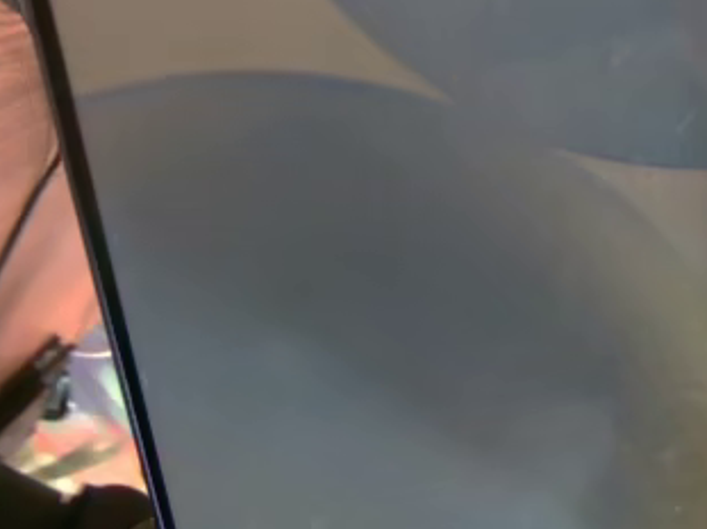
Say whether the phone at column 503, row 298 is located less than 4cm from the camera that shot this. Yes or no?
no

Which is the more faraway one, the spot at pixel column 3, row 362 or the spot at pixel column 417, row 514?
spot at pixel column 3, row 362

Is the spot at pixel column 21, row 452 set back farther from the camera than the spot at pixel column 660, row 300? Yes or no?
yes

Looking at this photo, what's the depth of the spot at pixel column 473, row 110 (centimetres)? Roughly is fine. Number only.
6

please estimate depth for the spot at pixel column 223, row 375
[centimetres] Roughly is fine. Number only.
8

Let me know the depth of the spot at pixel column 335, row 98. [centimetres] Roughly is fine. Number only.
6

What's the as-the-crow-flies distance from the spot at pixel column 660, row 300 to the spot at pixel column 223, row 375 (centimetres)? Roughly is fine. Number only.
4

